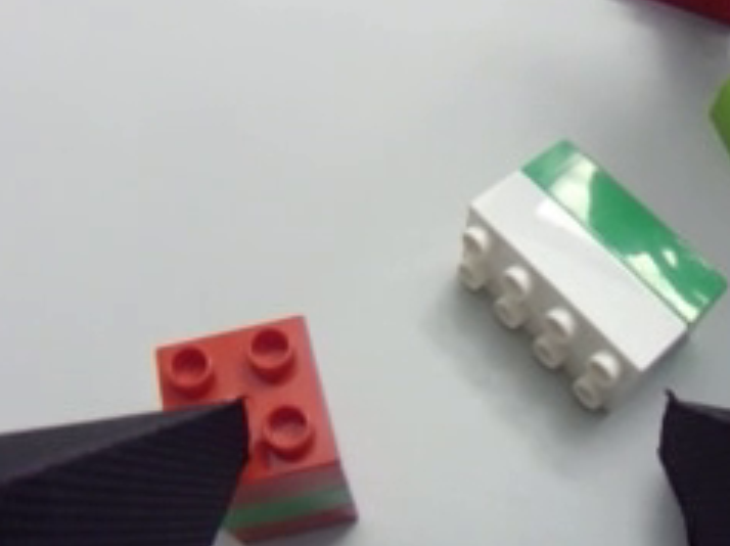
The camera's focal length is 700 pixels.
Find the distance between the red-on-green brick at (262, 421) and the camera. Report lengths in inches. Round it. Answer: about 5 in
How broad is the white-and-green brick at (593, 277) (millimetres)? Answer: about 63 mm
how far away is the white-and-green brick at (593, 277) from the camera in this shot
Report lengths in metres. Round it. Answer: about 0.17 m
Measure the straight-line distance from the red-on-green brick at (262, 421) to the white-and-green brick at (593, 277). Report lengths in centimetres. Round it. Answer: about 9 cm
